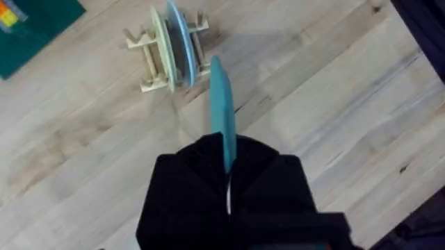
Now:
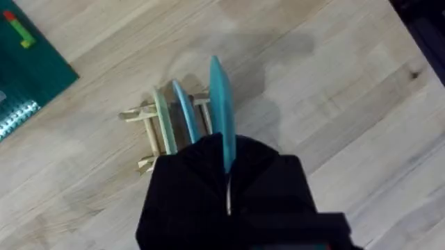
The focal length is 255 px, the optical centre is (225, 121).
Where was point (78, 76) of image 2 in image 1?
[84, 10]
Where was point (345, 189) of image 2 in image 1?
[318, 108]
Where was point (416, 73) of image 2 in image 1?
[378, 8]
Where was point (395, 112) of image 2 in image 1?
[360, 42]
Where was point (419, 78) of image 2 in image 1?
[380, 12]
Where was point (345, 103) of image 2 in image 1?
[316, 33]
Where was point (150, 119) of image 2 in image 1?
[149, 46]
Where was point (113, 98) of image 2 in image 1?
[116, 29]
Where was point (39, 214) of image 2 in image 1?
[57, 130]
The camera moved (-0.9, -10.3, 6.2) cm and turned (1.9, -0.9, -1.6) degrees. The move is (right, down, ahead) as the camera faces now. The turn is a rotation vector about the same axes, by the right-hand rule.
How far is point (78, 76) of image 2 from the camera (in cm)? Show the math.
Match in image 1: (84, 10)
Lens distortion: small
Without the rotation = (84, 10) rotated by (-1.9, 0.9, 1.6) degrees = (94, 17)
Disparity in y = 17 - 76 = -59 px
Pixels from centre = 17 - 121 = -104 px
Depth = (focal length * move down - pixels from centre * move ahead) / disparity = (255 * (-10.3) - (-104) * 6.2) / (-59) = (-2626.5 - (-644.8)) / (-59) = -1981.7 / (-59) = 33.6 cm
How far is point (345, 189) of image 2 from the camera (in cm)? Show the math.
Match in image 1: (318, 108)
Lens distortion: small
Without the rotation = (318, 108) rotated by (-1.9, 0.9, 1.6) degrees = (323, 119)
Disparity in y = 119 - 189 = -70 px
Pixels from centre = 119 - 121 = -2 px
Depth = (focal length * move down - pixels from centre * move ahead) / disparity = (255 * (-10.3) - (-2) * 6.2) / (-70) = (-2626.5 - (-12.4)) / (-70) = -2614.1 / (-70) = 37.3 cm
